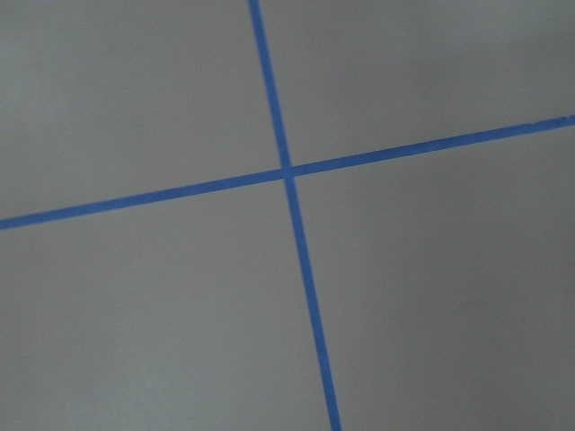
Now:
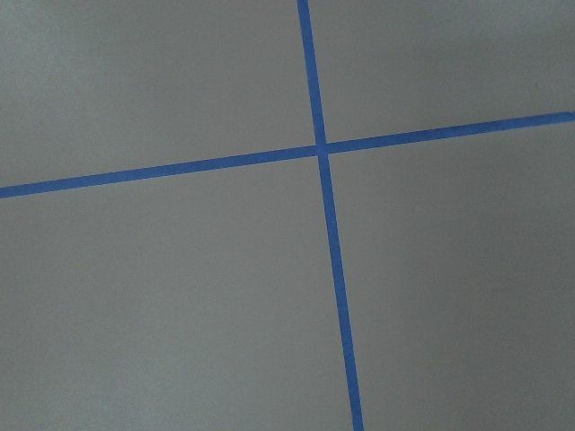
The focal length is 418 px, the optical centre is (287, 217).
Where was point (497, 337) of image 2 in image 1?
[470, 350]
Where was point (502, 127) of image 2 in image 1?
[465, 142]
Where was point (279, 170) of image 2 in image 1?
[246, 195]
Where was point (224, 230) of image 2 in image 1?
[194, 257]
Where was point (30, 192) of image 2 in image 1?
[2, 229]
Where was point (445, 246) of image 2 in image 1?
[414, 262]
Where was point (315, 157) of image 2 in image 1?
[281, 180]
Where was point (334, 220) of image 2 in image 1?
[303, 242]
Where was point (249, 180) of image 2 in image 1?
[217, 206]
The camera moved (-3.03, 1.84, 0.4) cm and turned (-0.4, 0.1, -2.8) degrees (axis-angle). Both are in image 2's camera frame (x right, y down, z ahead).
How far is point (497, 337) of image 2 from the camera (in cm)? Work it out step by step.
Same point in image 1: (470, 350)
Lens distortion: small
Without the rotation = (470, 350) rotated by (0.4, -0.1, 2.8) degrees = (462, 355)
Parallax in x = 462 - 497 = -35 px
Pixels from centre = 462 - 287 = 175 px
Depth = (focal length · move right - pixels from centre · move ahead) / parallax = (418 · (-3.03) - 175 · 0.4) / (-35) = (-1266.54 - 70) / (-35) = -1336.54 / (-35) = 38.2 cm
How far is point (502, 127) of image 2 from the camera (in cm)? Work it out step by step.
Same point in image 1: (465, 142)
Lens distortion: small
Without the rotation = (465, 142) rotated by (0.4, -0.1, 2.8) degrees = (468, 148)
Parallax in x = 468 - 502 = -34 px
Pixels from centre = 468 - 287 = 181 px
Depth = (focal length · move right - pixels from centre · move ahead) / parallax = (418 · (-3.03) - 181 · 0.4) / (-34) = (-1266.54 - 72.4) / (-34) = -1338.94 / (-34) = 39.4 cm
